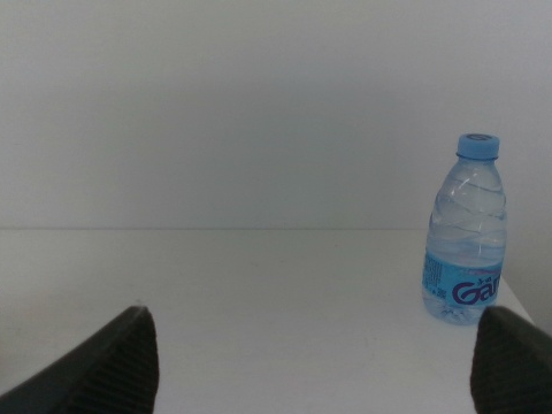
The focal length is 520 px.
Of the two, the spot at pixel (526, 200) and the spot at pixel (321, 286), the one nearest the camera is the spot at pixel (321, 286).
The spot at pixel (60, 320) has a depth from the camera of 47 cm.
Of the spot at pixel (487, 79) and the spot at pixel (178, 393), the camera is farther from the spot at pixel (487, 79).
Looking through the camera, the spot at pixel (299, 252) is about 60 cm away.
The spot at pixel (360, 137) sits 61 cm from the camera.
